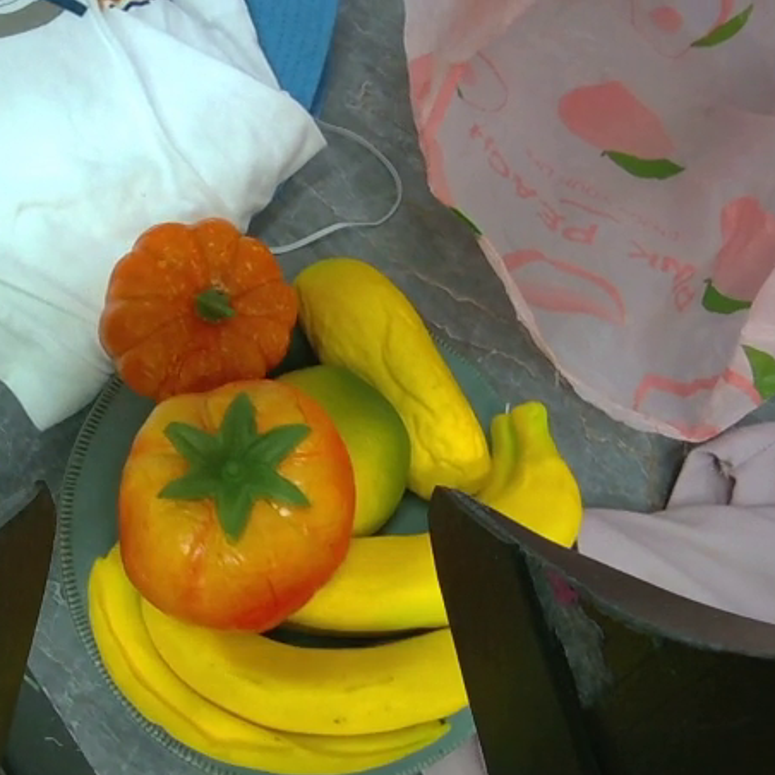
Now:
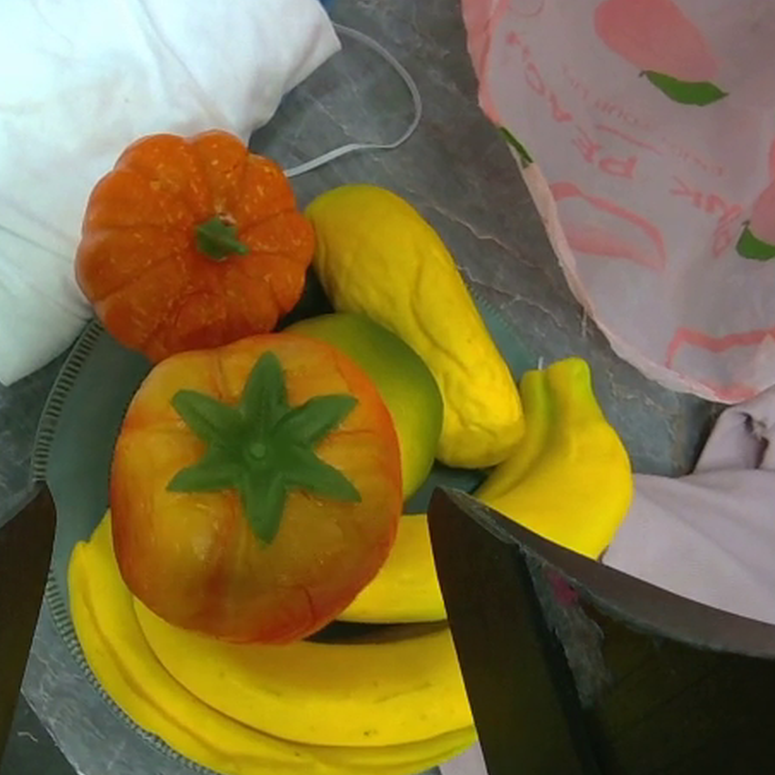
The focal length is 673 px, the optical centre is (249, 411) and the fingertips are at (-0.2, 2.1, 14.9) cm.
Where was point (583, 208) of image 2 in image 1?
[547, 271]
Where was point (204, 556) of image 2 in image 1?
[187, 551]
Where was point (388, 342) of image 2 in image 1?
[359, 388]
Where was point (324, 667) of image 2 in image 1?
[300, 661]
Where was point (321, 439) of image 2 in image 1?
[281, 460]
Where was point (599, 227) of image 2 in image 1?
[561, 287]
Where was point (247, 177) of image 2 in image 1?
[238, 255]
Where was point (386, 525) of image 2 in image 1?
[337, 528]
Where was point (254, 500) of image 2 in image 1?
[227, 506]
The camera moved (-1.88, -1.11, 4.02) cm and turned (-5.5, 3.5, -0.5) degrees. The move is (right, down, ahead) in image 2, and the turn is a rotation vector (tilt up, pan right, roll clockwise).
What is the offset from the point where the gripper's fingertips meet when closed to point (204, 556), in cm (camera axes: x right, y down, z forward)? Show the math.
Match in image 1: (187, 551)
Lens distortion: small
With the camera's turn undone = (187, 551) rotated by (5.5, -3.5, 0.5) degrees = (146, 485)
Parallax in y = 485 - 556 = -71 px
Pixels from centre = 485 - 411 = 74 px
Depth = (focal length * move down - pixels from centre * move ahead) / parallax = (673 * (-1.11) - 74 * 4.02) / (-71) = (-747.03 - 297.48) / (-71) = -1044.51 / (-71) = 14.7 cm
Right of the camera = (x - centre x) * depth / focal length = (204 - 249) * 14.7 / 673 = -1.0 cm
Down from the camera = (y - centre y) * depth / focal length = (556 - 411) * 14.7 / 673 = 3.2 cm
Offset = (right, down, depth) - fingertips = (-1.0, 3.2, 14.7) - (-0.2, 2.1, 14.9) = (-0.8, 1.1, -0.2) cm
Between the fingers? yes
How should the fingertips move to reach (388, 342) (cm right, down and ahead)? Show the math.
Match in image 1: (359, 388)
Lens distortion: small
With the camera's turn undone = (359, 388) rotated by (5.5, -3.5, 0.5) degrees = (318, 324)
Parallax in x = 318 - 388 = -70 px
Pixels from centre = 318 - 249 = 69 px
Depth = (focal length * move right - pixels from centre * move ahead) / parallax = (673 * (-1.88) - 69 * 4.02) / (-70) = (-1265.24 - 277.38) / (-70) = -1542.62 / (-70) = 22.0 cm
Right of the camera = (x - centre x) * depth / focal length = (388 - 249) * 22.0 / 673 = 4.5 cm
Down from the camera = (y - centre y) * depth / focal length = (342 - 411) * 22.0 / 673 = -2.3 cm
Offset = (right, down, depth) - fingertips = (4.5, -2.3, 22.0) - (-0.2, 2.1, 14.9) = (4.7, -4.4, 7.1) cm
Between the fingers? no
